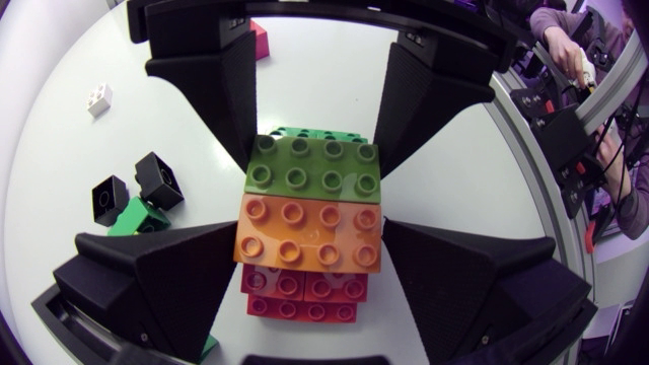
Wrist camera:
Quick question, how long is the olive-green brick at (312, 174)?
62 mm or so.
In this picture, how far from the camera is the orange brick at (309, 232)?
It's about 93 mm away.
I'm about to grab the olive-green brick at (312, 174). How wide is it?
Looks like 29 mm.
